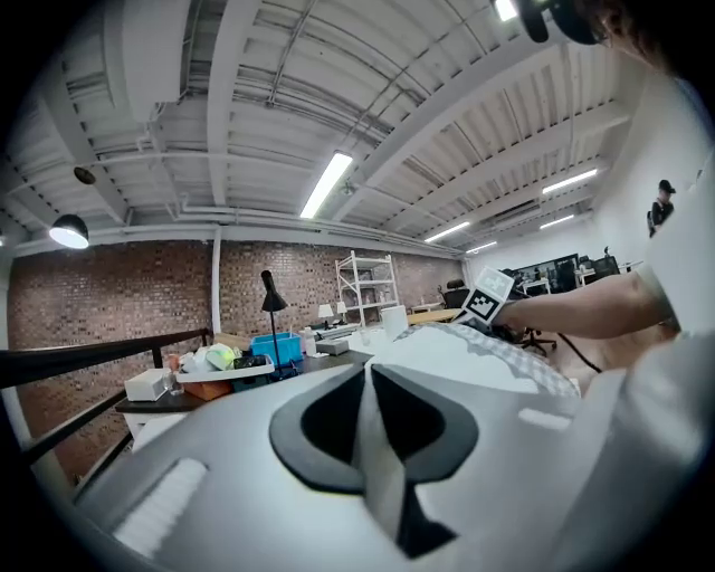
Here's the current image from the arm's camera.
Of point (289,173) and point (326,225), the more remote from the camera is point (326,225).
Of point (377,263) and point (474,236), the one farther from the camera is point (474,236).
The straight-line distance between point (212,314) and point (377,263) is 2.94 m.
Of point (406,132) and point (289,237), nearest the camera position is point (406,132).
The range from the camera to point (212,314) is 1.91 m.
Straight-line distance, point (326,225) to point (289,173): 1.14 m.
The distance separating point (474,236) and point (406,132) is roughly 4.30 m.
